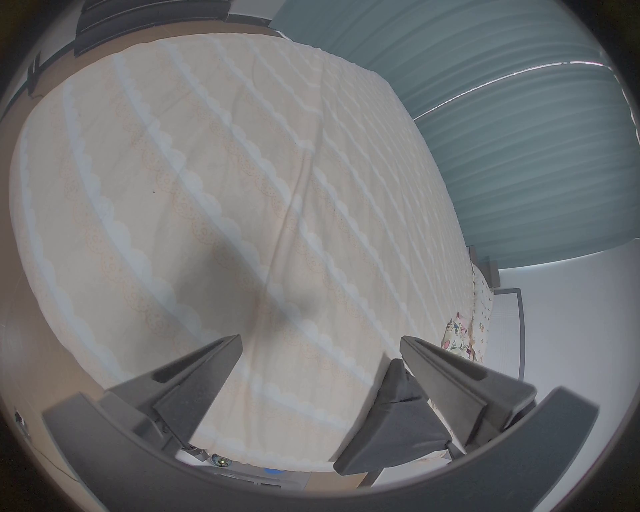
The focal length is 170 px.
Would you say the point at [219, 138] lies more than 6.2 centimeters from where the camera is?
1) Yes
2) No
1) Yes
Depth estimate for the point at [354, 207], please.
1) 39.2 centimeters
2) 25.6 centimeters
2) 25.6 centimeters
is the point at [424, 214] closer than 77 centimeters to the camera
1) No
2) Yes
2) Yes
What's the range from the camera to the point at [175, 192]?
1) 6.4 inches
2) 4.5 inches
2) 4.5 inches
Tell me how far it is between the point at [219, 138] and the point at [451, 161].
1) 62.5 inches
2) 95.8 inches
1) 62.5 inches
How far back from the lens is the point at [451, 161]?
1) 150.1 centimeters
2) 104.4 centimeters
2) 104.4 centimeters
